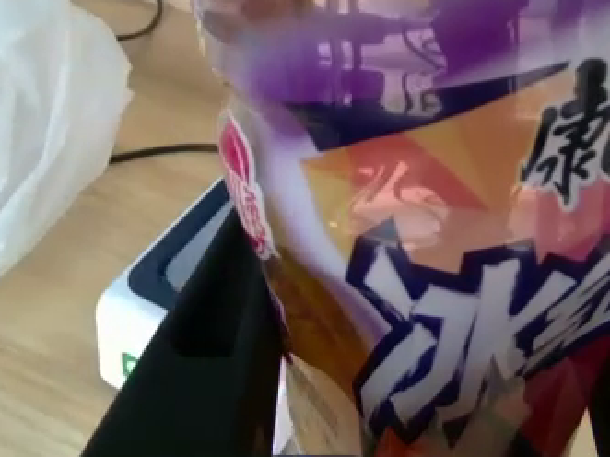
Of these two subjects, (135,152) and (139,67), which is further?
(139,67)

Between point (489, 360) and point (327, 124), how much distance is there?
0.120ft

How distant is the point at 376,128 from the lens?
0.195 feet

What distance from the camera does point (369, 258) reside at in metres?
0.068

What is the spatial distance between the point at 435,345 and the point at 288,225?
0.023m

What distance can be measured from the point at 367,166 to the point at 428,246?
1.1 cm

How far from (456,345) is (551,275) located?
0.014 m

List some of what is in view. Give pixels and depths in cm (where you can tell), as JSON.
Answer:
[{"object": "scanner", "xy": [170, 299]}, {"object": "tea bottle", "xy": [483, 181], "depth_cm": 6.0}]

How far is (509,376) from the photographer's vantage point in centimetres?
7.6

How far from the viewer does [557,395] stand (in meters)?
0.081

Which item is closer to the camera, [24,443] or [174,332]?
[174,332]

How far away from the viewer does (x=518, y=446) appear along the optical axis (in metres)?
0.085

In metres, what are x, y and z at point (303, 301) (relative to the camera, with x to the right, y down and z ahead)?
(0.000, 0.009, 0.079)

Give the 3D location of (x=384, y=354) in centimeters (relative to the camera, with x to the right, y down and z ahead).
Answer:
(1.0, 1.6, 7.6)

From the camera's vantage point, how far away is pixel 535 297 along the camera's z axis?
6.8cm

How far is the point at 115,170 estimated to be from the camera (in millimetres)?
428

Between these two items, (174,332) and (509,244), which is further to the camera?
(174,332)

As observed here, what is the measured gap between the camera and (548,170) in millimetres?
60
